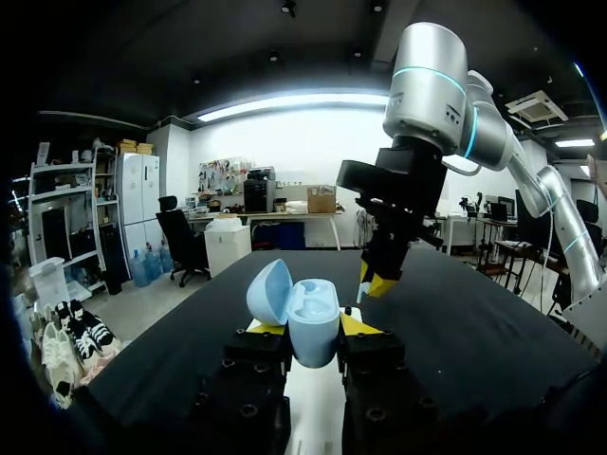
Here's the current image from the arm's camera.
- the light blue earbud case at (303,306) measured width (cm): 2.4
